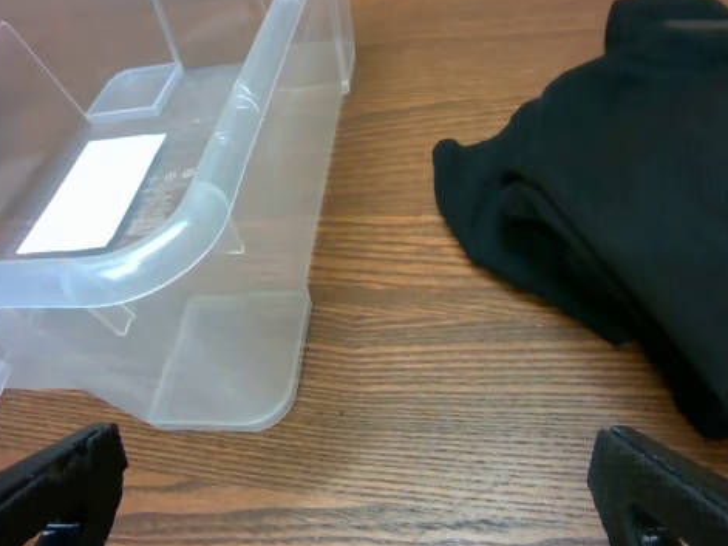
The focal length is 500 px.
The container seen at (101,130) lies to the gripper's left.
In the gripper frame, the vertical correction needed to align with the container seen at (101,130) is 1 mm up.
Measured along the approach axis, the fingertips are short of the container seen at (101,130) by 366 mm.
